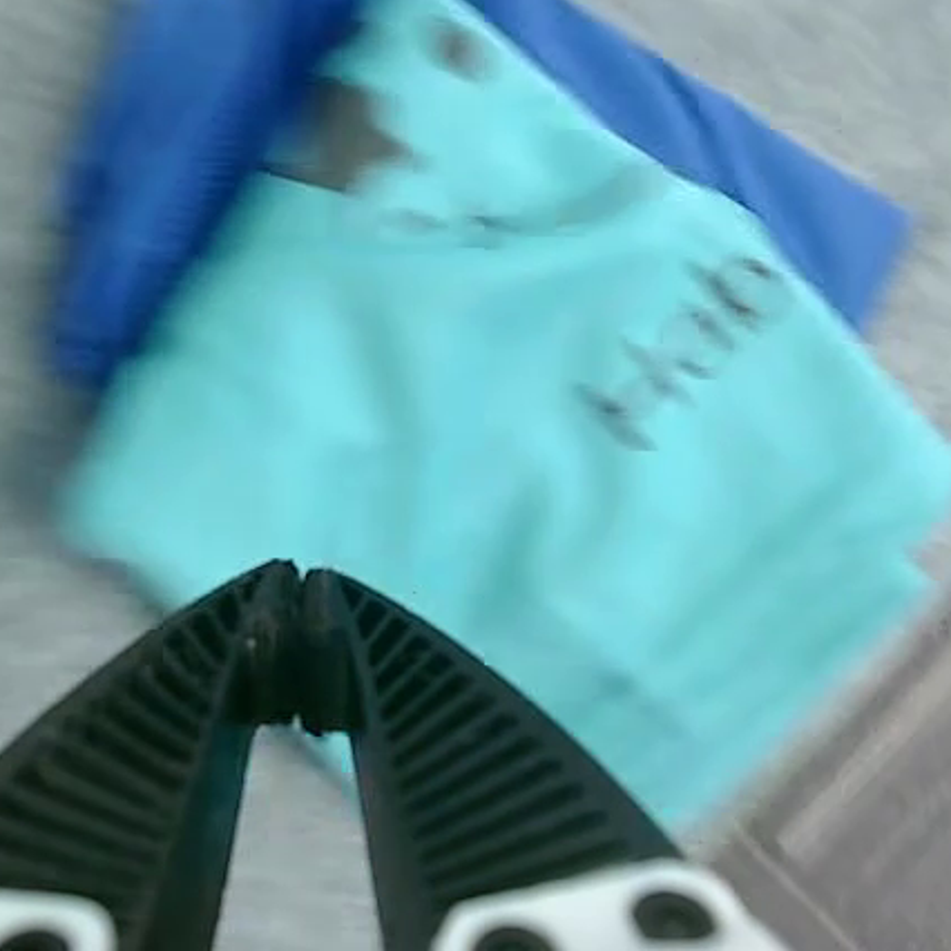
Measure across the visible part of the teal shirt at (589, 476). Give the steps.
True span ≈ 16.7 cm
Endpoints: (218, 239), (865, 653)
Span in the image = √((865 − 218)² + (653 − 239)²) = 768 px
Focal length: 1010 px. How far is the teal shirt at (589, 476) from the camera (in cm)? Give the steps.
Depth = focal length × true span ÷ span in the image = 1010 × 16.7 ÷ 768 = 22.0 cm
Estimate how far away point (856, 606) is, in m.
0.22
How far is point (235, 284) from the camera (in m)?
0.22
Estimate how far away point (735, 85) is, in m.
0.26
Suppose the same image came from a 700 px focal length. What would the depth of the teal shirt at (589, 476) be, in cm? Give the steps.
Depth = focal length × true span ÷ span in the image = 700 × 16.7 ÷ 768 = 15.2 cm
